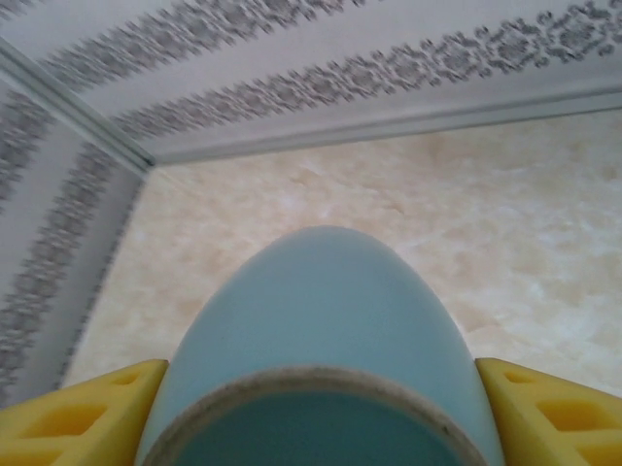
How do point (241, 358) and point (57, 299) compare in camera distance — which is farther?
point (57, 299)

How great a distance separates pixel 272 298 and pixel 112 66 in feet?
2.117

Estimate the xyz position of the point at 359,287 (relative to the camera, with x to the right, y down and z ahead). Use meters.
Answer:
(0.010, 0.011, 0.082)

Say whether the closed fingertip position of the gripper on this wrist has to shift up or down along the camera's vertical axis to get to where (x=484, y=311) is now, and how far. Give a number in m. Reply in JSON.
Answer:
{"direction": "down", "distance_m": 0.040}

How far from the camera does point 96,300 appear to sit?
72.3 centimetres

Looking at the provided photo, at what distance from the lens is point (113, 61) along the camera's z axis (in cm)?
57.0

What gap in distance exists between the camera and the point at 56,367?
2.177ft

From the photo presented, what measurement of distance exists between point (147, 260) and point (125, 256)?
2.36 inches

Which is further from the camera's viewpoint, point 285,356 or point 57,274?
point 57,274

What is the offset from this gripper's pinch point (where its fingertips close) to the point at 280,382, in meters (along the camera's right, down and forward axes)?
(-0.005, -0.012, -0.034)

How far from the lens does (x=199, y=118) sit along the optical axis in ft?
2.159

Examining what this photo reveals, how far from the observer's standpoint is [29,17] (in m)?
0.523

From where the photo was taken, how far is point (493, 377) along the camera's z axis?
8.3cm

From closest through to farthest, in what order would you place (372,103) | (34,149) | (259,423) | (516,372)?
(259,423) → (516,372) → (372,103) → (34,149)

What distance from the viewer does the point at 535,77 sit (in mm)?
450

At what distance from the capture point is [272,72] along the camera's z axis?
53.1cm

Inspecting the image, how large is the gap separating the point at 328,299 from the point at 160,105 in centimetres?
66.6

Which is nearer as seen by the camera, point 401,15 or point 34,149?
point 401,15

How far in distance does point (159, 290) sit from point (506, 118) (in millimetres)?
552

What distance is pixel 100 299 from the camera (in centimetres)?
65.8

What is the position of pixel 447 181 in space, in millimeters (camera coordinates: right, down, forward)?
(167, -69, 469)

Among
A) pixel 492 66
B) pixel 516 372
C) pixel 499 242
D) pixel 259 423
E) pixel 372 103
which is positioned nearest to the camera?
pixel 259 423

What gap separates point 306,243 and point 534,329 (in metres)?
0.345

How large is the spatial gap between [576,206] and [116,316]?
659 mm

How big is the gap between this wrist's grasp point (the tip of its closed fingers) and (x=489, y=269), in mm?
363

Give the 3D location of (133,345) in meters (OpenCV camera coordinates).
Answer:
(-0.271, 0.165, 0.579)

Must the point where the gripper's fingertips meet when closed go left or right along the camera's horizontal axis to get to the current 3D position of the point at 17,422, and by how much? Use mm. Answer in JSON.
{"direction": "left", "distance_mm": 54}
